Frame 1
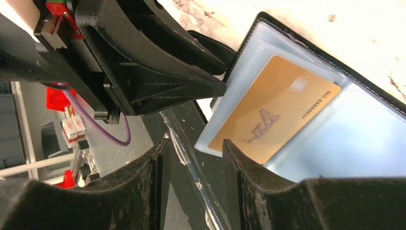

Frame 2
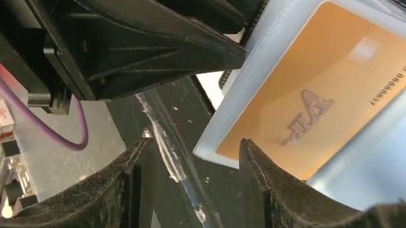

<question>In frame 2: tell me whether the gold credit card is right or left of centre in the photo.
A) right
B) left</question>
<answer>A)</answer>
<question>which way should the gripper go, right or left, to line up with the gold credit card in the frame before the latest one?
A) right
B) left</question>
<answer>A)</answer>
